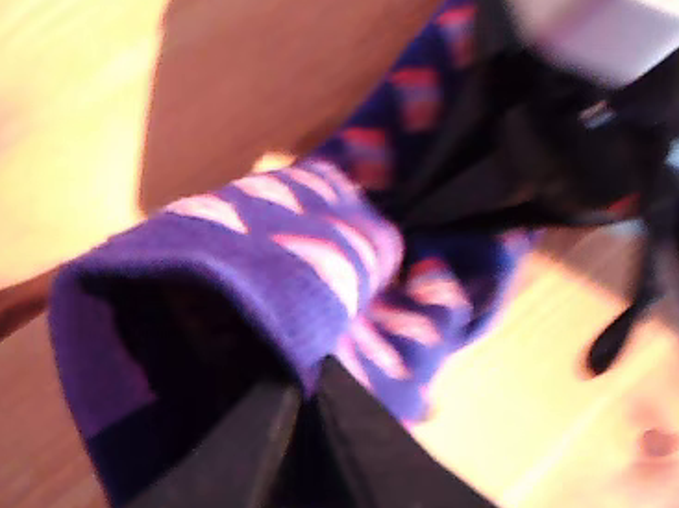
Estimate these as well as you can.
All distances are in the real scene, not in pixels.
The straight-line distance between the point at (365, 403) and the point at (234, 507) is 3.1 cm.
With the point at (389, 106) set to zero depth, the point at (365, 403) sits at -17.3 cm.
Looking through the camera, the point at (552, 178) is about 22.2 cm away.
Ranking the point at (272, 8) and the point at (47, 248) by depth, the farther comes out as the point at (272, 8).
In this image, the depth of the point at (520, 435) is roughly 30.6 cm.
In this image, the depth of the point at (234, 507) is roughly 8.7 cm.
